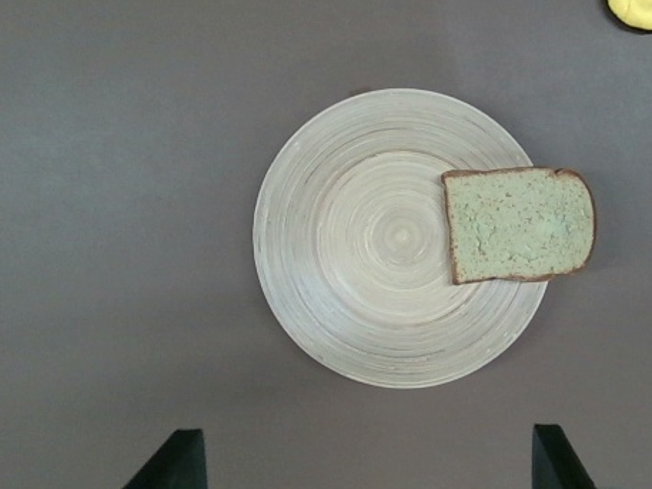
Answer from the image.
How far left or right should I steer the arm to line up with the plate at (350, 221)? Use meters.
left 0.050

Going 0.24 m along the direction the fingers point: short of the plate still? (Y/N)
Y

How far should the end effector advance along its axis to be level with the bread? Use meters. Leave out the unit.
0.370

From the hand camera, give the plate's vertical offset from the gripper centerline. Use meters.
up 0.033

What horizontal-and-vertical displacement aligns the gripper with the bread? Use meters.
right 0.119 / up 0.035

